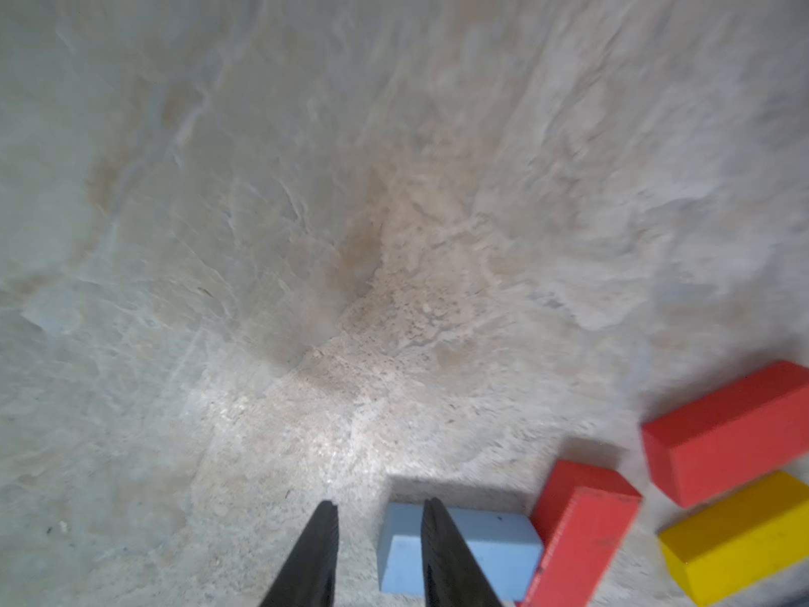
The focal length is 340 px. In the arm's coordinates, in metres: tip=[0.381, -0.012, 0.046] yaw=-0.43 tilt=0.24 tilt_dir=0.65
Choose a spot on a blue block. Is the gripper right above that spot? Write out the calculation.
Blue block: pixel (501, 538)
Going straight down, the gripper lands at: (372, 443)
Offset right in the picture ≈ 0.047 m
Offset up in the picture ≈ -0.033 m
Picture right, in the arm's axes = (cos(yaw), sin(yaw)) = (cos(-0.43), sin(-0.43)) = (0.909, -0.417)
Picture up, in the arm's axes = (-sin(yaw), cos(yaw)) = (0.417, 0.909)
Move = offset right × picture right + offset up × picture up = 0.047 × (0.909, -0.417) + (-0.033) × (0.417, 0.909) = (0.029, -0.050) m
Goal = tip + move = (0.381, -0.012) + (0.029, -0.050) = (0.410, -0.062) m
Length of the move = √(0.029² + (-0.050)²) = 0.058 m
Lined up (within 0.02 m)? 0.058 ≥ 0.02, so no
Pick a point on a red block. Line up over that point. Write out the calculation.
Red block: pixel (744, 431)
Going straight down, the gripper lands at: (372, 443)
Offset right in the picture ≈ 0.130 m
Offset up in the picture ≈ 0.007 m
Picture right, in the arm's axes = (cos(yaw), sin(yaw)) = (cos(-0.43), sin(-0.43)) = (0.909, -0.417)
Picture up, in the arm's axes = (-sin(yaw), cos(yaw)) = (0.417, 0.909)
Move = offset right × picture right + offset up × picture up = 0.130 × (0.909, -0.417) + 0.007 × (0.417, 0.909) = (0.121, -0.048) m
Goal = tip + move = (0.381, -0.012) + (0.121, -0.048) = (0.502, -0.060) m
Length of the move = √(0.121² + (-0.048)²) = 0.130 m
Lined up before the move (within 0.02 m)? 0.130 ≥ 0.02, so no
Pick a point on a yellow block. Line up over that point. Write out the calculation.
Yellow block: pixel (767, 525)
Going straight down, the gripper lands at: (372, 443)
Offset right in the picture ≈ 0.158 m
Offset up in the picture ≈ -0.037 m
Picture right, in the arm's axes = (cos(yaw), sin(yaw)) = (cos(-0.43), sin(-0.43)) = (0.909, -0.417)
Picture up, in the arm's axes = (-sin(yaw), cos(yaw)) = (0.417, 0.909)
Move = offset right × picture right + offset up × picture up = 0.158 × (0.909, -0.417) + (-0.037) × (0.417, 0.909) = (0.128, -0.100) m
Goal = tip + move = (0.381, -0.012) + (0.128, -0.100) = (0.509, -0.112) m
Length of the move = √(0.128² + (-0.100)²) = 0.162 m
Lined up before the move (within 0.02 m)? 0.162 ≥ 0.02, so no
